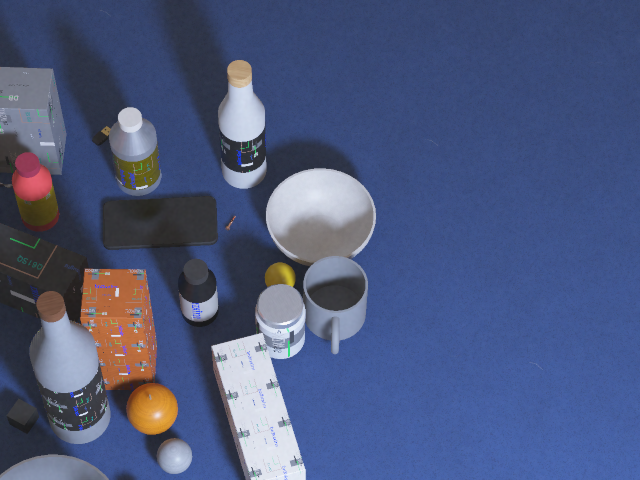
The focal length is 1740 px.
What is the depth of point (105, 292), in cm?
201.7
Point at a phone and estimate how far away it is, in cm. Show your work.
Position in the image: (160, 223)
Edge pixels: (103, 225), (216, 220)
Span in the image = √((216 - 103)² + (225 - 220)²) = 113 px
True span ≈ 14.8 cm
Depth = focal length × true span / span in the image = 1740 × 14.8 / 113 = 227.9 cm
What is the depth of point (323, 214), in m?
2.298
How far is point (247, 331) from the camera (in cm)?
221.6
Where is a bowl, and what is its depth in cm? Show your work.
Position in the image: (320, 216)
Edge pixels: (267, 224), (374, 206)
Span in the image = √((374 - 267)² + (224 - 206)²) = 109 px
True span ≈ 14.1 cm
Depth = focal length × true span / span in the image = 1740 × 14.1 / 109 = 225.1 cm
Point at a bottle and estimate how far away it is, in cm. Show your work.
Position in the image: (68, 374)
Edge pixels: (35, 375), (98, 359)
Span in the image = √((98 - 35)² + (375 - 359)²) = 65 px
True span ≈ 7.4 cm
Depth = focal length × true span / span in the image = 1740 × 7.4 / 65 = 198.1 cm
